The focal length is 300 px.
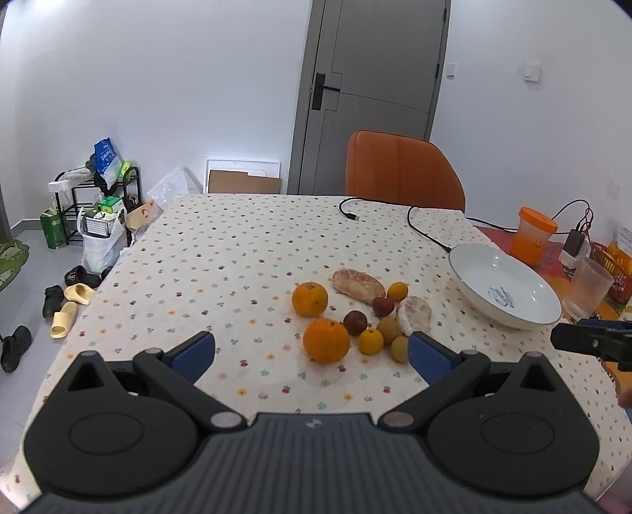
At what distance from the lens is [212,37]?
1259 millimetres

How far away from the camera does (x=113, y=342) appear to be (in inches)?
9.17

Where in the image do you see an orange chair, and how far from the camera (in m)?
(403, 174), 0.840 m

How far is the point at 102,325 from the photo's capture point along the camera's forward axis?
0.811 feet

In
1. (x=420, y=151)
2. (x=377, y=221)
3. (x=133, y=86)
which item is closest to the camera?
(x=377, y=221)

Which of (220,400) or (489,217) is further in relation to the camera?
(489,217)

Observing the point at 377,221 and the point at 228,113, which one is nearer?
the point at 377,221

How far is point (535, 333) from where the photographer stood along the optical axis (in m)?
0.328

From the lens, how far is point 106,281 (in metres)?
0.307

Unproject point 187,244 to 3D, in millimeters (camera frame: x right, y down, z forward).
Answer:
(-187, -29, 408)

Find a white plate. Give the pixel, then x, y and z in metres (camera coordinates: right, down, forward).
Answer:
(510, 273), at (0.344, 0.017, 0.432)

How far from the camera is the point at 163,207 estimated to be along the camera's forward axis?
1.537 meters

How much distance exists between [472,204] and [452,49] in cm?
104.0

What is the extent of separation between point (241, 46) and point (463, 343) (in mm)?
1795

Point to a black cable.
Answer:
(434, 240)

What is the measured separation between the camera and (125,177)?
1.455 metres

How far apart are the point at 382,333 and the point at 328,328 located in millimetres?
67

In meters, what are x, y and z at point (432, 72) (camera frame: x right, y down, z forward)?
(0.773, -1.238, 1.498)

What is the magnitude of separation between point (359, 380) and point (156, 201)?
165.6cm

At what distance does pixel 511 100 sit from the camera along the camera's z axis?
0.965 m
